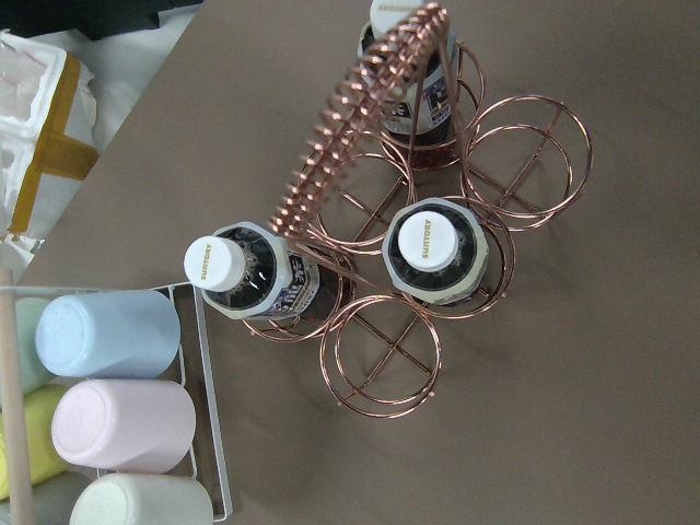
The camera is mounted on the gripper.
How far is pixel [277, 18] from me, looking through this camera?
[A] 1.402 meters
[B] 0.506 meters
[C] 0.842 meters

[B] 0.506 meters

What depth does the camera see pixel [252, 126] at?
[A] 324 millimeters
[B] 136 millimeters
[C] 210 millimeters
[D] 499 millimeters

[D] 499 millimeters

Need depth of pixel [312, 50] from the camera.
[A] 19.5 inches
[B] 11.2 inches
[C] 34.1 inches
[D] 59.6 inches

[A] 19.5 inches

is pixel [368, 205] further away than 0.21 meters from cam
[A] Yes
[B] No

[A] Yes

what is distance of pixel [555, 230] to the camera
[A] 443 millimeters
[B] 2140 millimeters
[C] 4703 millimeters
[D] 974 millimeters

[A] 443 millimeters

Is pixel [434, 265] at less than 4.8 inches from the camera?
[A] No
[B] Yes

[A] No

